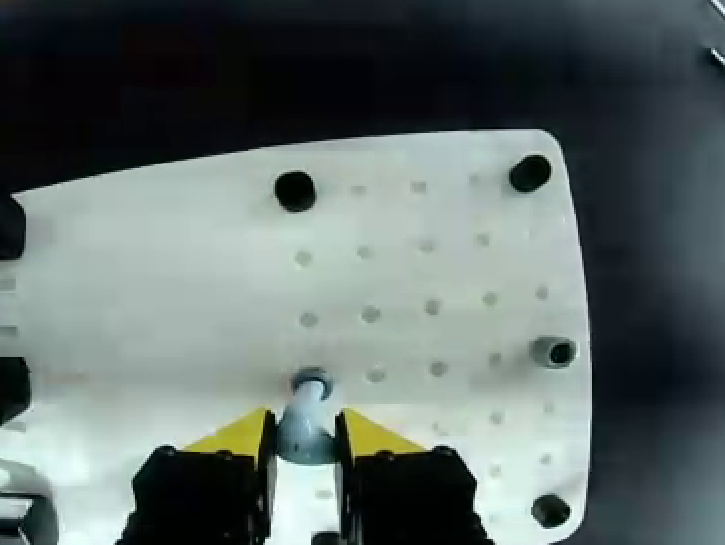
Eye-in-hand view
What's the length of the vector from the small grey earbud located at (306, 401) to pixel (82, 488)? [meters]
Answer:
approximately 0.110 m
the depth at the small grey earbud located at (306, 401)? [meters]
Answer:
approximately 0.098 m
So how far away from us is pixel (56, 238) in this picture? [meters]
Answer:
approximately 0.130 m
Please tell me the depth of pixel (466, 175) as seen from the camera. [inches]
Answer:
approximately 5.5 in
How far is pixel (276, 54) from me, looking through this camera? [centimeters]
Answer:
approximately 15.0 cm
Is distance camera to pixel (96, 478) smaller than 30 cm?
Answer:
yes
